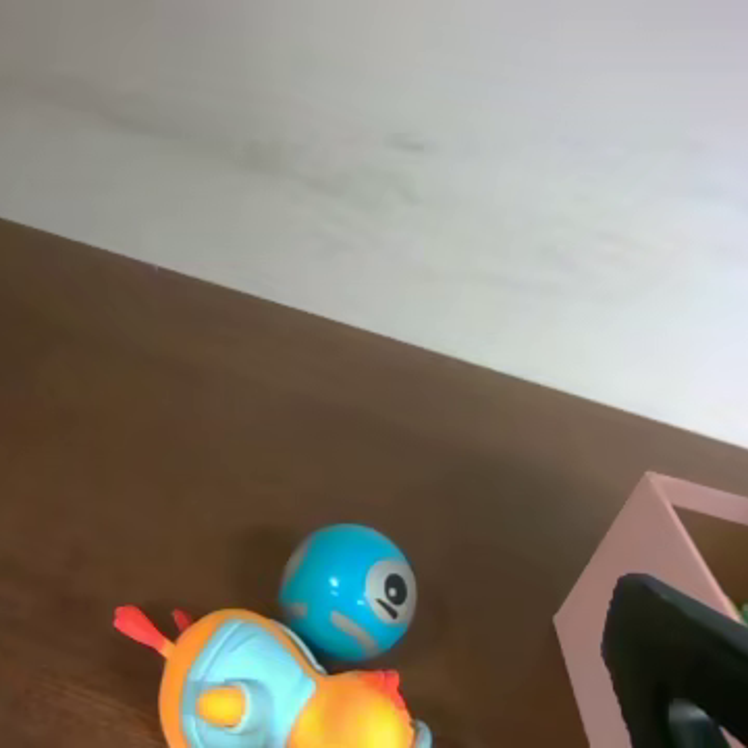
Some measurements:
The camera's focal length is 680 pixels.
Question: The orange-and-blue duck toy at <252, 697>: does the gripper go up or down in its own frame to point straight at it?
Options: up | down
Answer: down

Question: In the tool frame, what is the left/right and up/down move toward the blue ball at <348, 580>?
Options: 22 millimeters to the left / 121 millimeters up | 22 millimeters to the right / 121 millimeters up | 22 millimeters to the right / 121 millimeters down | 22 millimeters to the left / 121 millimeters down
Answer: 22 millimeters to the right / 121 millimeters down

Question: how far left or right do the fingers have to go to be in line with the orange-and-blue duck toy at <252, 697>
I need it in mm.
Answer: 13 millimeters to the left

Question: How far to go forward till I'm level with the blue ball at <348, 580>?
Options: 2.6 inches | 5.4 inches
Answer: 5.4 inches

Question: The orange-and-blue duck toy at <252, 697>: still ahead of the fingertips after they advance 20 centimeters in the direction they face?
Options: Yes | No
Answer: No

